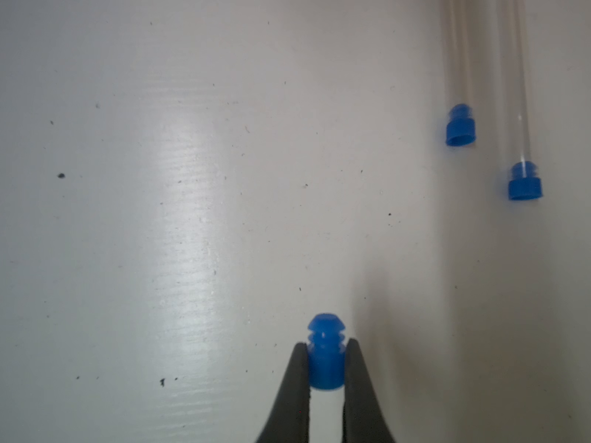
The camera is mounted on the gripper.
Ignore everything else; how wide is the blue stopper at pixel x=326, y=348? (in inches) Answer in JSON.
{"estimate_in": 0.5}
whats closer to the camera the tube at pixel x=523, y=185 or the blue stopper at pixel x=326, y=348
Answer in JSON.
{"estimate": "blue stopper"}
